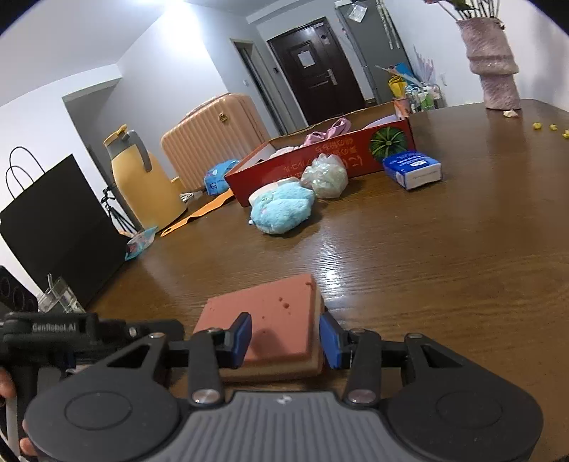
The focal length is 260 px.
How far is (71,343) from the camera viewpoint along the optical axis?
0.121 meters

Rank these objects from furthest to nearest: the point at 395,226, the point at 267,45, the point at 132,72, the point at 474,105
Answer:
the point at 267,45 → the point at 132,72 → the point at 474,105 → the point at 395,226

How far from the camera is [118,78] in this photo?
8.284 ft

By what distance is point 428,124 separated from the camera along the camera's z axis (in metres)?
0.484

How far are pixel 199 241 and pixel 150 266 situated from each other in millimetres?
129

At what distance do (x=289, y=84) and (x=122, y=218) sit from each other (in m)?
3.725

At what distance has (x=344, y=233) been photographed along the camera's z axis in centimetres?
28.2

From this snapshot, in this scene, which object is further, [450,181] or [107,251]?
[107,251]

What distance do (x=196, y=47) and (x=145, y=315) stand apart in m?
3.186

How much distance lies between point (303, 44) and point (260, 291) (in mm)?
5082

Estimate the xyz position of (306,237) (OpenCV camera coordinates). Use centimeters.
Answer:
(2.4, -2.3, 31.2)

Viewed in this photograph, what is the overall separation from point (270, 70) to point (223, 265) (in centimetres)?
457.9

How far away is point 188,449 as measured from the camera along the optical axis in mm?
39

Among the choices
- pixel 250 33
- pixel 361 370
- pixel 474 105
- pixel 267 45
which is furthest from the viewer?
pixel 267 45

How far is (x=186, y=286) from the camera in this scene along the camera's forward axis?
347 mm

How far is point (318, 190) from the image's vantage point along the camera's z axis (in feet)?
1.158

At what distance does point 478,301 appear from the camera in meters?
0.145

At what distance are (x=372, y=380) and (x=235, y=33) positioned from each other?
4423 mm

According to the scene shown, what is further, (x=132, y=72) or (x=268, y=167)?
(x=132, y=72)

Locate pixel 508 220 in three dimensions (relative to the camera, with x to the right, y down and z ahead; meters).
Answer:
(0.208, -0.034, 0.180)

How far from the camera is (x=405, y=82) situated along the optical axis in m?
2.007

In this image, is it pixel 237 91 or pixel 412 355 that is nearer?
pixel 412 355

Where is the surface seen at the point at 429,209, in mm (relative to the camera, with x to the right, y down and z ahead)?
(152, -50, 249)
